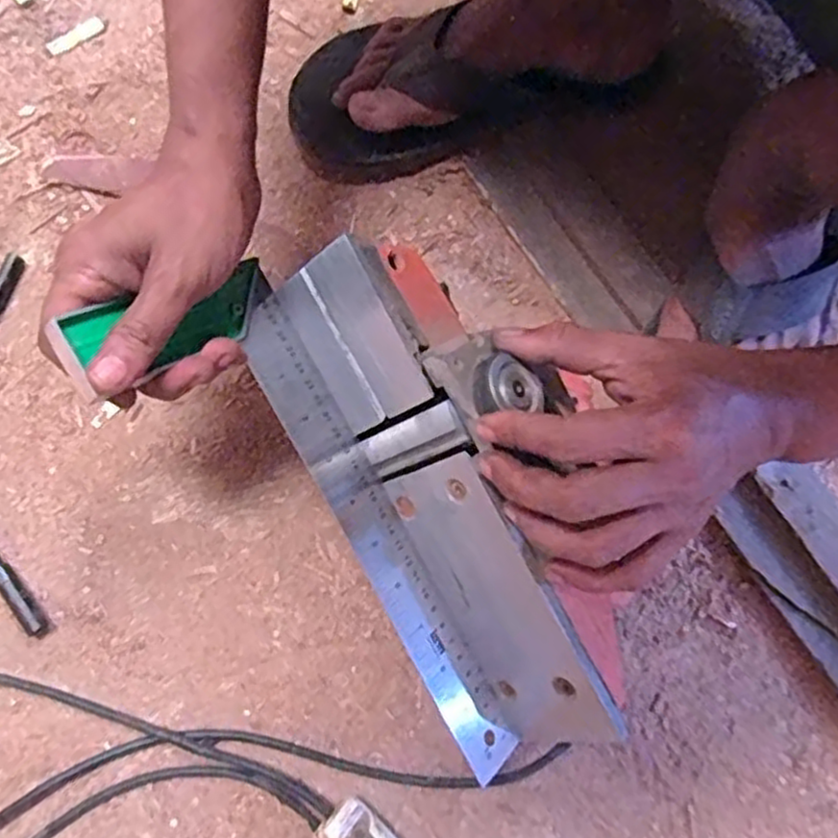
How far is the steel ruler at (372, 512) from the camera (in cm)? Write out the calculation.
Edge pixels: (254, 313), (503, 767)
Actual size: about 27.4 cm
Size in pixels = sqrt((503 - 254)^2 + (767 - 313)^2) = 518 px
Focal length: about 740 px
Distance = focal length * actual size / size in pixels = 740 * 27.4 / 518 = 39.1 cm
